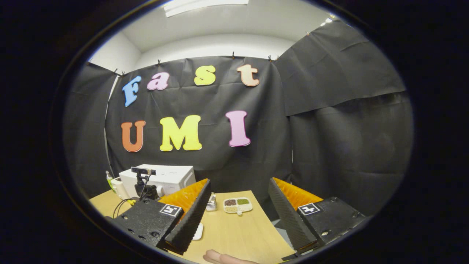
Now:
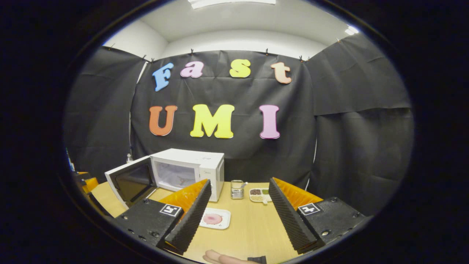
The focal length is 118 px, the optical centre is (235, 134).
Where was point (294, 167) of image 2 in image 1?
[271, 171]
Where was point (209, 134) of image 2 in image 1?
[177, 147]
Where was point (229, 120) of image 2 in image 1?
[196, 130]
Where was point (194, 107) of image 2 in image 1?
[161, 120]
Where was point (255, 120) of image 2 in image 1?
[223, 128]
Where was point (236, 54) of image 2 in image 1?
[201, 61]
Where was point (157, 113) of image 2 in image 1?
[127, 129]
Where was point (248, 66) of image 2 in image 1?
[213, 73]
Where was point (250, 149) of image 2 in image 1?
[220, 158]
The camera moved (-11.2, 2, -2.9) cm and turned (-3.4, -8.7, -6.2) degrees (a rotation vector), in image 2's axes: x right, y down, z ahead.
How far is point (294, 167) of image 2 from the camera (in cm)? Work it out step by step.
In image 1: (271, 171)
Lens distortion: too large to triangulate
Estimated depth ≈ 91.8 cm
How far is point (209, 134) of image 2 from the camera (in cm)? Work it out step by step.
In image 1: (177, 147)
Lens distortion: too large to triangulate
Estimated depth ≈ 91.9 cm
